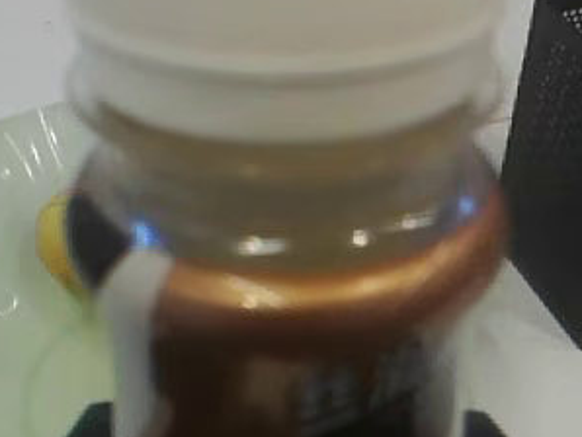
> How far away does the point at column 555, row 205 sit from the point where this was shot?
13.8in
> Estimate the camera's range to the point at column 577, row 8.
13.6in
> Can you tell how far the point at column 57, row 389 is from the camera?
13.0in
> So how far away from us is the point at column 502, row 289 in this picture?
14.9in
